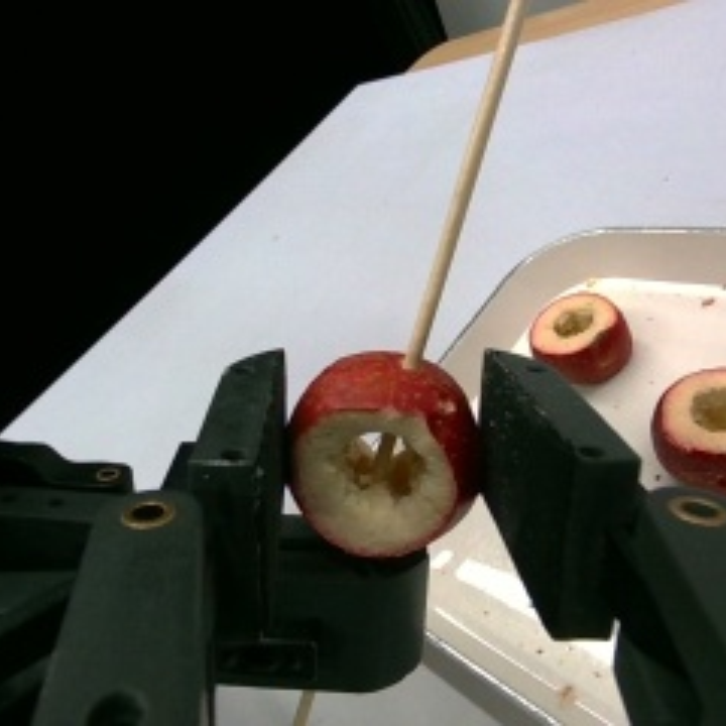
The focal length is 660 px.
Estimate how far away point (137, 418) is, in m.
0.370
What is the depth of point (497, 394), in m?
0.090
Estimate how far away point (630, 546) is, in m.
0.067
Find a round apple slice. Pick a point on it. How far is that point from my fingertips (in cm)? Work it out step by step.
Where the fingertips would meet: at (380, 400), depth ≈ 11.2 cm
Round apple slice: at (385, 494), depth ≈ 8.4 cm
Ahead = object depth − fingertip depth = 8.4 − 11.2 = -2.8 cm
Right of the fingertips ≈ -0.2 cm
Down from the fingertips ≈ 1.0 cm
Distance = √(ahead² + right² + down²) = √((-2.8)² + (-0.2)² + 1.0²) = 3.0 cm
